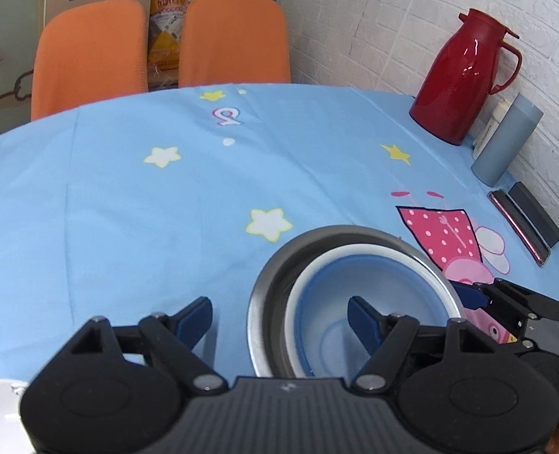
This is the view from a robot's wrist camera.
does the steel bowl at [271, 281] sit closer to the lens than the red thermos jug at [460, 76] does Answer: Yes.
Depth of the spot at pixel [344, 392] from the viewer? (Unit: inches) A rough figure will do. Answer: About 2 in.
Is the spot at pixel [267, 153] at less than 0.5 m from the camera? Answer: Yes.
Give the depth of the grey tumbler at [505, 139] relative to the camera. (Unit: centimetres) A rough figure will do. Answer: About 33 cm.
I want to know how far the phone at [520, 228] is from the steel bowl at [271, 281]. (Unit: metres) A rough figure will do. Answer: About 0.42 m.
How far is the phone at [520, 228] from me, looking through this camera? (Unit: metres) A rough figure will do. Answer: About 0.31 m.
